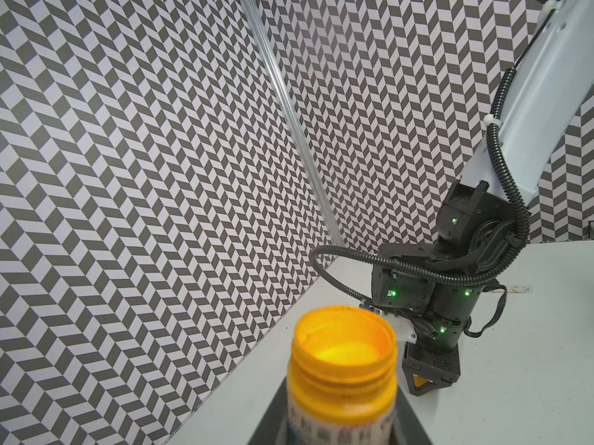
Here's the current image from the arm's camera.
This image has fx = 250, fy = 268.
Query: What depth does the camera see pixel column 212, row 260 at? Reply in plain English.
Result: The depth is 62.6 cm.
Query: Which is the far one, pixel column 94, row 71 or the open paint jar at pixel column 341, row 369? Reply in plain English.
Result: That would be pixel column 94, row 71.
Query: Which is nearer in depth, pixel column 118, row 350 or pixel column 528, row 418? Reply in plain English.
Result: Pixel column 528, row 418 is nearer.
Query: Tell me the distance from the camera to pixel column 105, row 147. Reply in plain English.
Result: Around 52.2 cm.
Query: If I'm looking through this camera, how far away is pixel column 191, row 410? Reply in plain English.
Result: That's 55.6 cm.
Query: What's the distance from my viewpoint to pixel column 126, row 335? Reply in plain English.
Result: Looks like 50.5 cm.
